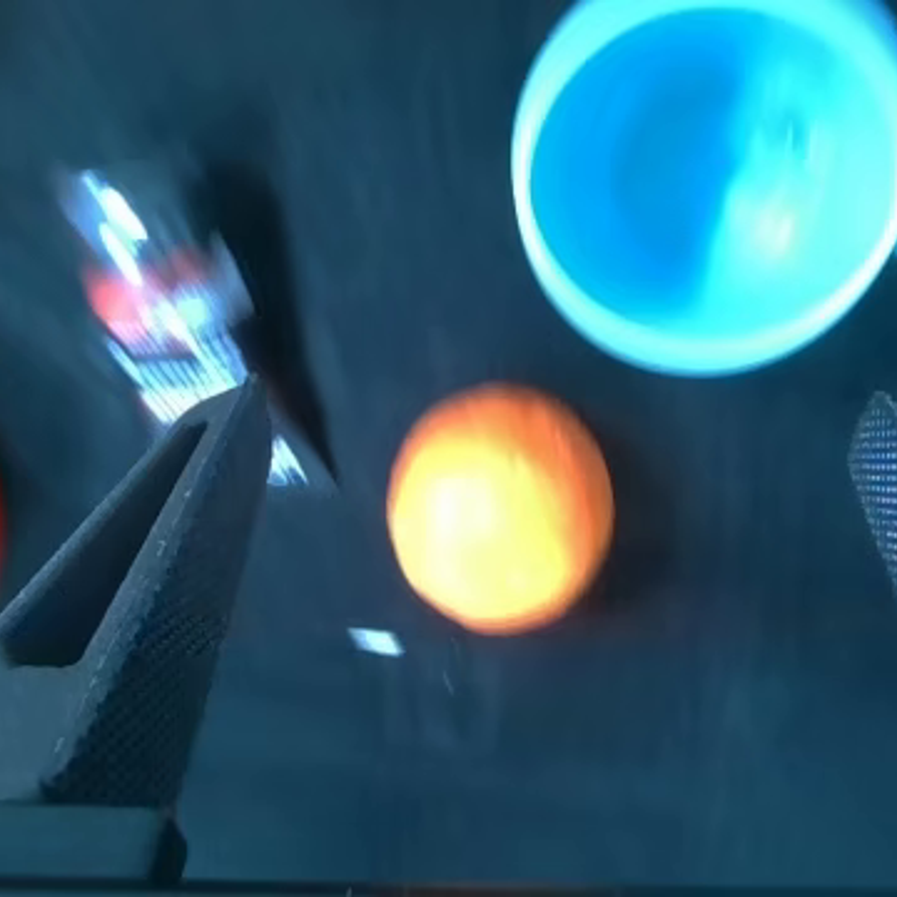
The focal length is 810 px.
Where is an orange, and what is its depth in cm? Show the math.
Pixel: (499, 504)
Opposite edges: (480, 390), (520, 631)
Apparent size = sqrt((520 - 480)**2 + (631 - 390)**2) = 244 px
True size ~ 7.6 cm
Depth = focal length * true size / apparent size = 810 * 7.6 / 244 = 25.2 cm
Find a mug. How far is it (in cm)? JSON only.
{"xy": [726, 173], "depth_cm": 24.6}
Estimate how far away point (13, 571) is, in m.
0.370
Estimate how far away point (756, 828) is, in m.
0.338
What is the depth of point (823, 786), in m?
0.323
